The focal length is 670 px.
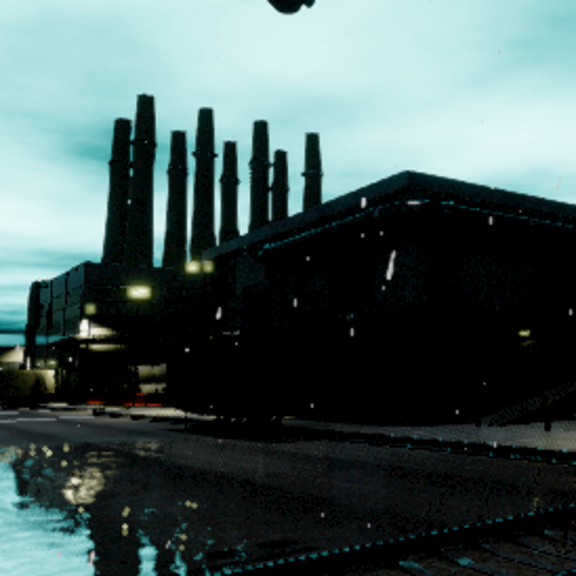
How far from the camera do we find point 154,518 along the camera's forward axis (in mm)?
11972

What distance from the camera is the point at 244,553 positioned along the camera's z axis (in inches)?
364

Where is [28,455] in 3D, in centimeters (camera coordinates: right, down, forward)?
(-822, 529, 2374)

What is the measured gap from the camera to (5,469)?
1983 centimetres

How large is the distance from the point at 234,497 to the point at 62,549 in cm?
422

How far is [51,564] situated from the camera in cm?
927

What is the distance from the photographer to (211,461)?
19866mm

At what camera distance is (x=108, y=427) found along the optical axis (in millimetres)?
36683

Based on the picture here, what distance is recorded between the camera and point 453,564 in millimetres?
7799

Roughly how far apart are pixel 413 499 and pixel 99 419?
3616 cm

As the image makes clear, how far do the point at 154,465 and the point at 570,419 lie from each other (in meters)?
17.1

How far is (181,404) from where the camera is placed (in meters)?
32.1

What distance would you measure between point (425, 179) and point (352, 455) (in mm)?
13593

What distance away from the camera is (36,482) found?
17.0m

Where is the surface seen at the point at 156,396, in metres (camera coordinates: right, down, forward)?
(-10.39, 8.67, 58.81)

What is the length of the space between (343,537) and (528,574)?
3185mm

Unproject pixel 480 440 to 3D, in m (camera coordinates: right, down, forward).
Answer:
(5.93, 4.51, 20.14)
